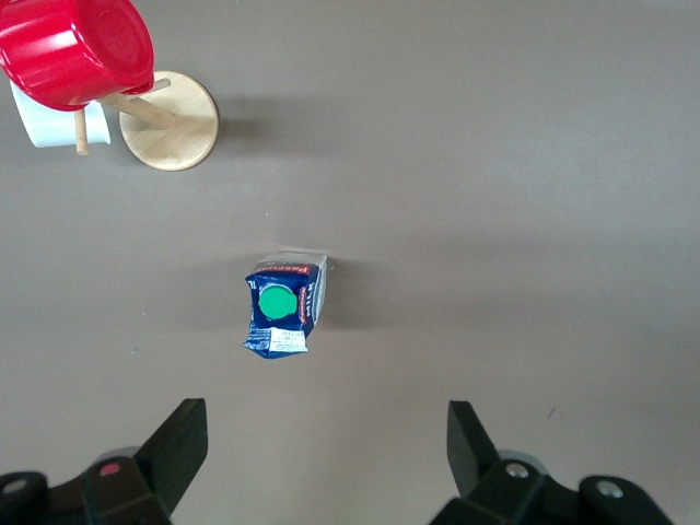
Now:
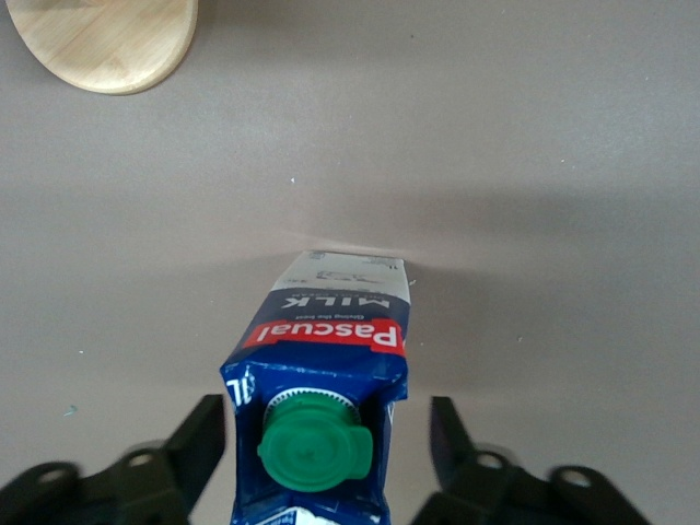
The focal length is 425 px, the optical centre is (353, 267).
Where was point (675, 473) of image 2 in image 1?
[483, 373]
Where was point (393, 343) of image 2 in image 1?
[305, 271]
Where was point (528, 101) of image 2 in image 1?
[386, 174]
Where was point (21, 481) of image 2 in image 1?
on the gripper
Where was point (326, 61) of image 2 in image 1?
[283, 155]
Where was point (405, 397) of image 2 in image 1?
[308, 288]
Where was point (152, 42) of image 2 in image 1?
[195, 146]
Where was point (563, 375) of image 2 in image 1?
[417, 318]
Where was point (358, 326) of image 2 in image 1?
[293, 267]
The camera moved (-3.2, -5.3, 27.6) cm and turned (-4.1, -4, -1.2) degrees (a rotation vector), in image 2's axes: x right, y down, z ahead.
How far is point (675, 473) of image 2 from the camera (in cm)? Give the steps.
In image 1: (483, 373)
Lens distortion: small
Corrected for the turn = (483, 373) rotated by (4.1, 4, 1.2) degrees = (512, 346)
Parallax in x = 512 − 675 = -163 px
Pixels from centre = 512 − 353 = 159 px
Depth = (focal length × move right − pixels from centre × move ahead) ÷ parallax = (425 × (-3.2) − 159 × 27.6) ÷ (-163) = (-1360 − 4388.4) ÷ (-163) = -5748.4 ÷ (-163) = 35.3 cm
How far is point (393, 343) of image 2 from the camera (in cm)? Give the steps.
In image 1: (305, 271)
Lens distortion: small
Corrected for the turn = (305, 271) rotated by (4.1, 4, 1.2) degrees = (335, 240)
Parallax in y = 240 − 343 = -103 px
Pixels from centre = 240 − 267 = -27 px
Depth = (focal length × move down − pixels from centre × move ahead) ÷ parallax = (425 × (-5.3) − (-27) × 27.6) ÷ (-103) = (-2252.5 − (-745.2)) ÷ (-103) = -1507.3 ÷ (-103) = 14.6 cm
